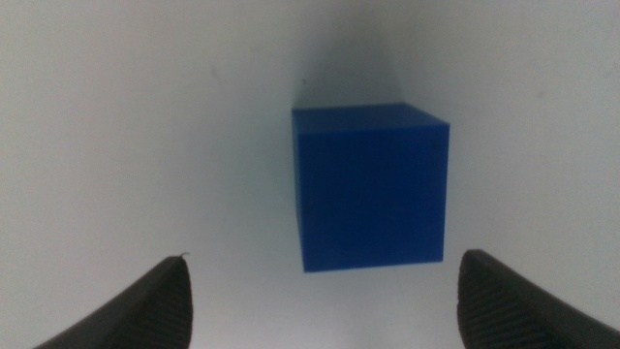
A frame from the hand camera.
tcp to the cube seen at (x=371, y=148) along the approach axis, how far
Use a full sentence.

In the pointing direction, the distance still to close between the jaws and the cube is 3.6 cm.

Would lining up on the cube mean heading right?

yes

For the cube, give the up-or-down offset from the gripper's boresight in the wrist image. Use a full sentence.

In the wrist view, the vertical jog that puts the tool tip in line with the cube is 2.6 cm up.

